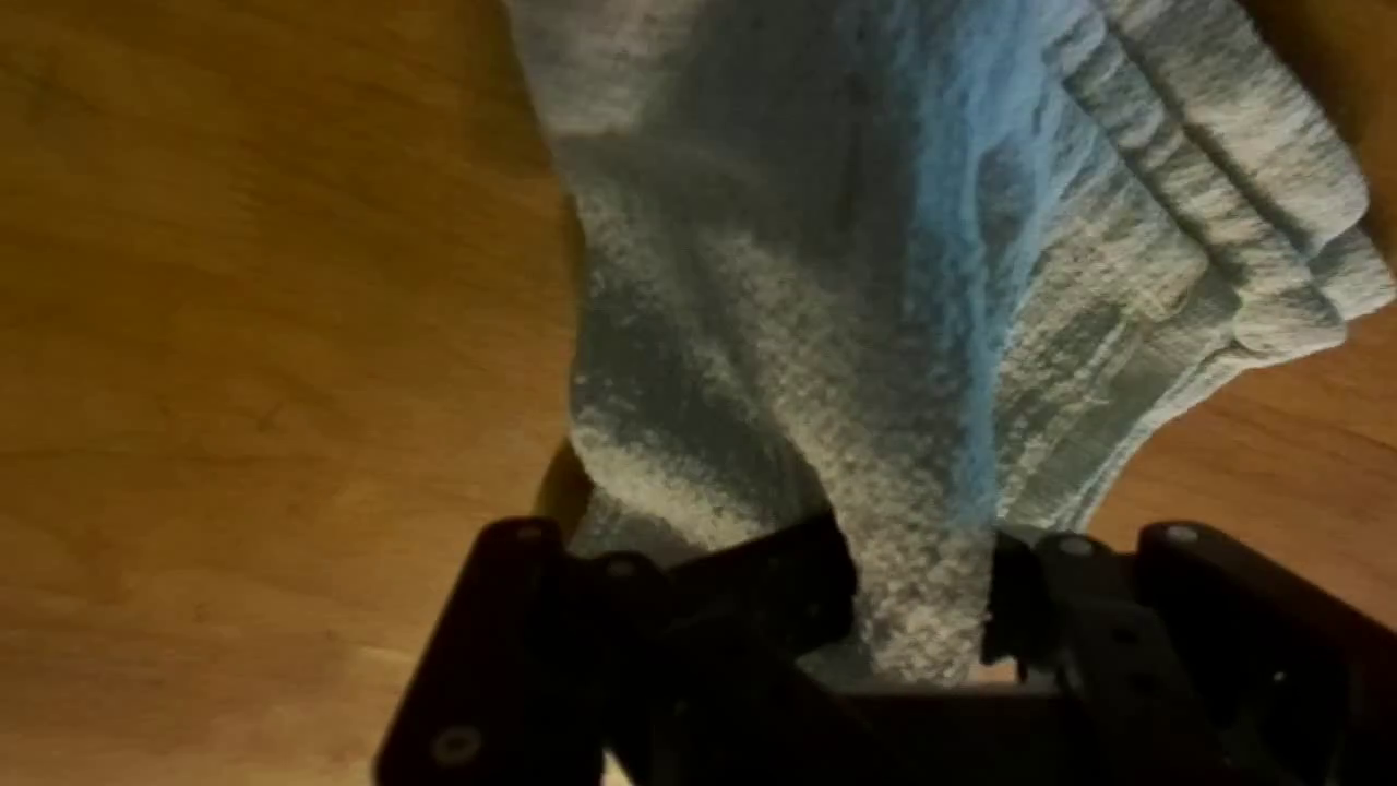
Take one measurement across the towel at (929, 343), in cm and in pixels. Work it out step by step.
Actual size ≈ 15.8 cm
Edges: (577, 343), (1337, 343)
Size in pixels = 1337 − 577 = 760 px
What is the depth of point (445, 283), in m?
0.17
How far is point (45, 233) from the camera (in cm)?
15.4
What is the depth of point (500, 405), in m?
0.18
